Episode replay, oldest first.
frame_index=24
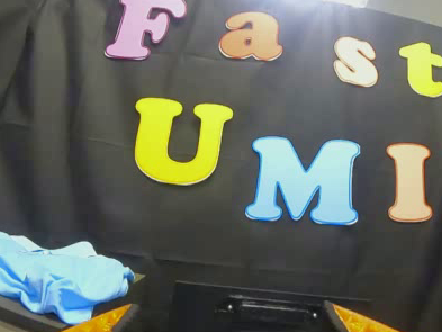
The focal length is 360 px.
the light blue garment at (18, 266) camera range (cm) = 36.5
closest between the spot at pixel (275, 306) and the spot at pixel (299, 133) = spot at pixel (275, 306)
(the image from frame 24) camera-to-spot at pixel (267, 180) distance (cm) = 110.7
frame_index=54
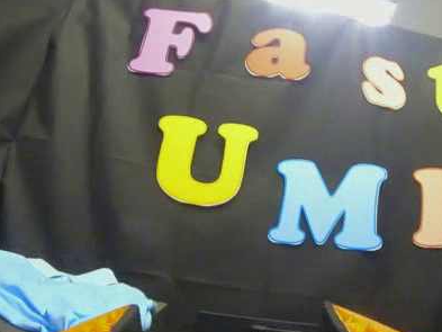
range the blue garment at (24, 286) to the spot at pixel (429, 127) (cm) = 123.3
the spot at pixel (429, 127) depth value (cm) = 108.9
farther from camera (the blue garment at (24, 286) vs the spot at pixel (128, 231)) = spot at pixel (128, 231)
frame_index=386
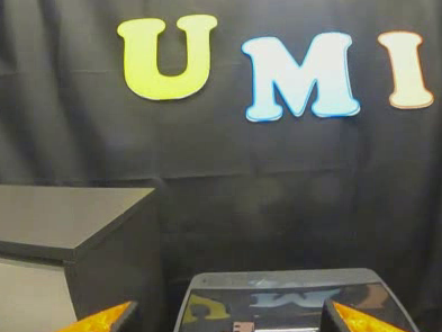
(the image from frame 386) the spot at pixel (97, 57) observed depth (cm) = 104.1
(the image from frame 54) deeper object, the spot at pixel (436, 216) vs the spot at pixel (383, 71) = spot at pixel (383, 71)
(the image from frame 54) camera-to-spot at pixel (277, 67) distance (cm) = 120.2
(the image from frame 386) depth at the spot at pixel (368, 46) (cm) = 102.2
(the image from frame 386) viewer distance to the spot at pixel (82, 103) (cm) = 104.3
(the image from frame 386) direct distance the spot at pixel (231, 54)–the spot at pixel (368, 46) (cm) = 43.9
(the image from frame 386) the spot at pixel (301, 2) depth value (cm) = 103.6
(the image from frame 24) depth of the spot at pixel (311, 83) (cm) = 116.8
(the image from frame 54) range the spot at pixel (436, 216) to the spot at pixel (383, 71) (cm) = 61.0
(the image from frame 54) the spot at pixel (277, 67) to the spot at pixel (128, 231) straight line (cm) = 79.1
